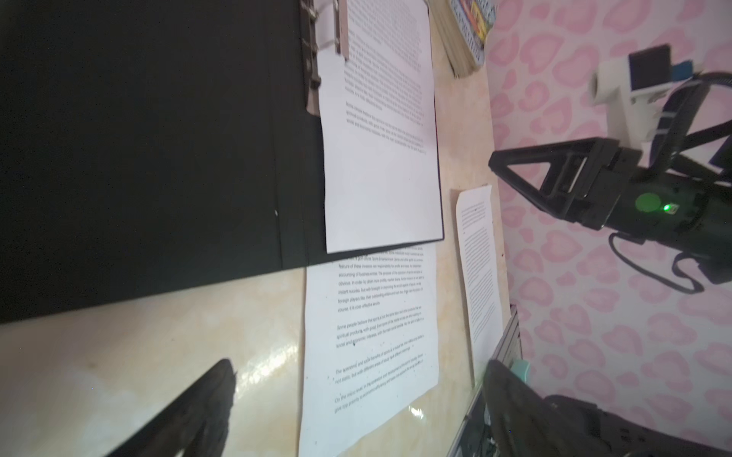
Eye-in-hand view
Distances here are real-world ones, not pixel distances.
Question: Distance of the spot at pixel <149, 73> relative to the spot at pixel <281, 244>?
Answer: It's about 4.0 inches.

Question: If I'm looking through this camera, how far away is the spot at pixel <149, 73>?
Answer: Looks like 4.7 inches.

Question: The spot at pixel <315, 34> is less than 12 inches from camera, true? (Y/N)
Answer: Y.

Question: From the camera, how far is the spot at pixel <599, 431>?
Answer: Its depth is about 12.8 inches.

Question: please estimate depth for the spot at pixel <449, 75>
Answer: Roughly 16.0 inches.

